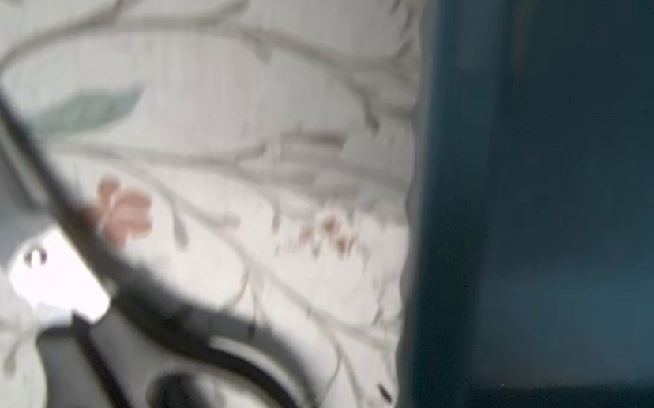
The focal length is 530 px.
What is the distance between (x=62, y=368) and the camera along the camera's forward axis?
14.5 cm

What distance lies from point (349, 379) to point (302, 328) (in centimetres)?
2.0

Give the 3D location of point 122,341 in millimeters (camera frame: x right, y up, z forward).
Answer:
(-48, -30, 141)

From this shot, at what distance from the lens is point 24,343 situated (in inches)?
5.85

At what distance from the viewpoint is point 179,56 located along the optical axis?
11.9 cm

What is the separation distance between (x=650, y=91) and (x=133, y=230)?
4.69 inches

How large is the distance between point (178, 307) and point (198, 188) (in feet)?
0.100

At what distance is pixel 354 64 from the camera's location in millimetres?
117

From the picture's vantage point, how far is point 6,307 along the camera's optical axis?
0.145 m

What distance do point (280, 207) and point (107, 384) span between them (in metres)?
0.059

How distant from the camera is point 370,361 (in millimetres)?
146

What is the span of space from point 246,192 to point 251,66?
0.028 meters

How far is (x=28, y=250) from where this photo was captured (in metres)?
0.138

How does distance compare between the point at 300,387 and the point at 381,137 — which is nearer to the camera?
the point at 381,137

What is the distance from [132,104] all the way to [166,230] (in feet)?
0.094

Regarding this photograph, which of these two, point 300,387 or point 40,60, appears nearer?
point 40,60

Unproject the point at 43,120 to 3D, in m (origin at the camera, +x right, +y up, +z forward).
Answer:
(-0.060, 0.018, 0.127)

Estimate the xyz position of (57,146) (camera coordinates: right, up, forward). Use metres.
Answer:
(-0.058, 0.013, 0.129)

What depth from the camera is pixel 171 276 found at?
0.457 feet

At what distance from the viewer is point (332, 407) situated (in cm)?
15.2
